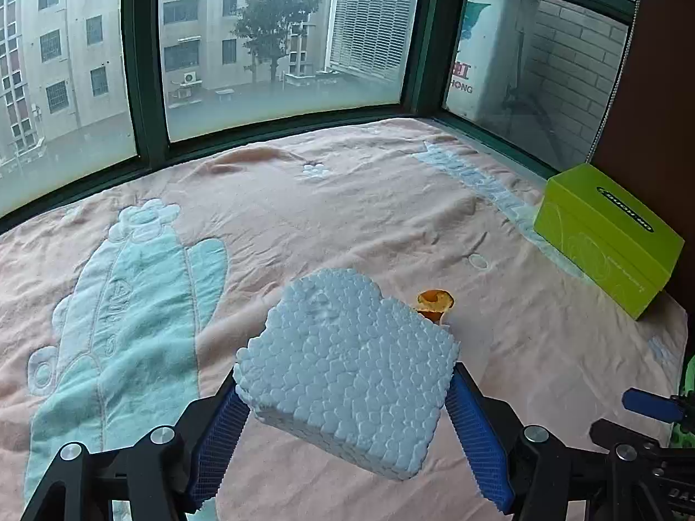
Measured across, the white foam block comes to 6.1 cm.
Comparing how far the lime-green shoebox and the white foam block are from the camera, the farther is the lime-green shoebox.
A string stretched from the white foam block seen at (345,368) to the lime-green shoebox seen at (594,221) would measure 40.1 cm.
